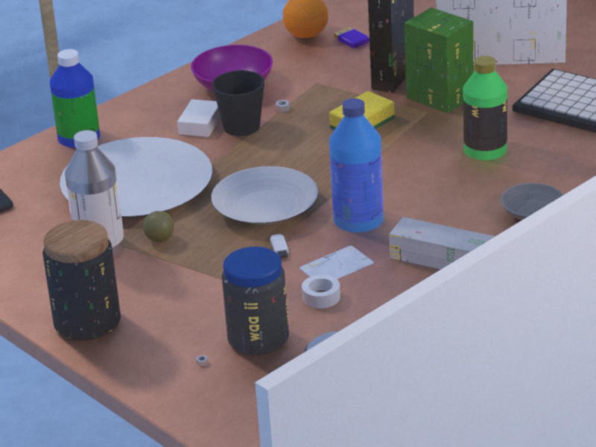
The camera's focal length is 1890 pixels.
Of the plug @ (352, 37) and the card @ (337, 264), the more remote from the camera is the plug.
The z-distance from the camera to the nut @ (282, 106) is 2.88 m.
Measured from the camera, the point at (260, 261) is 2.33 m away.
The estimated depth of the bottle @ (356, 170) from the camera is 2.54 m.
Taking depth into account, the card @ (337, 264) and the point at (260, 261) are 0.22 m apart.
Of the point at (463, 146) and the point at (100, 16), the lower depth value goes to the point at (463, 146).
